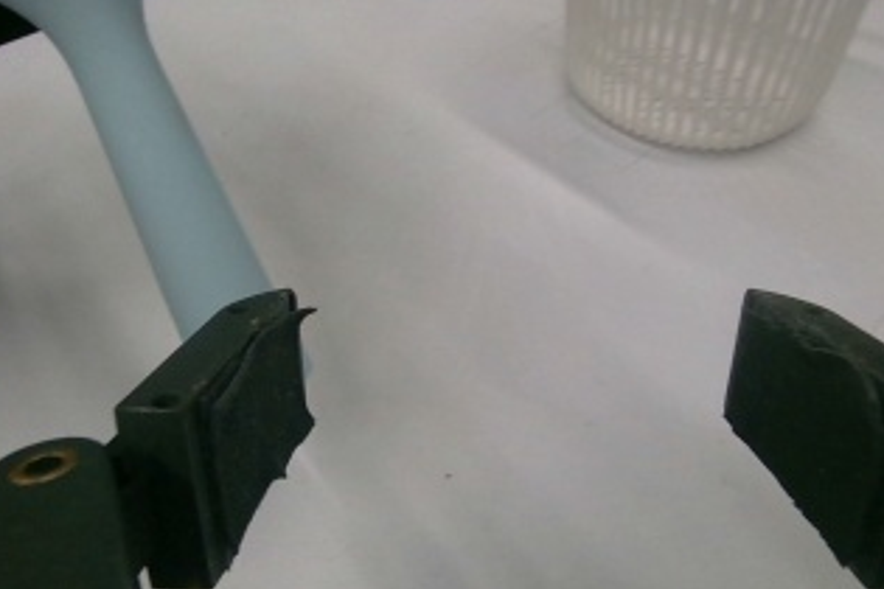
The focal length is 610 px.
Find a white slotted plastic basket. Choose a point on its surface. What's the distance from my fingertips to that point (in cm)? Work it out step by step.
Where the fingertips would meet: at (515, 358), depth ≈ 11.2 cm
White slotted plastic basket: at (705, 51), depth ≈ 23.4 cm
Ahead = object depth − fingertip depth = 23.4 − 11.2 = 12.2 cm
Right of the fingertips ≈ 8.3 cm
Down from the fingertips ≈ -10.9 cm
Total distance = √(ahead² + right² + down²) = √(12.2² + 8.3² + (-10.9)²) = 18.3 cm
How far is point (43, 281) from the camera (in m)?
0.265
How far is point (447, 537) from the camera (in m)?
0.183
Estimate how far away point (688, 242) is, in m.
0.246
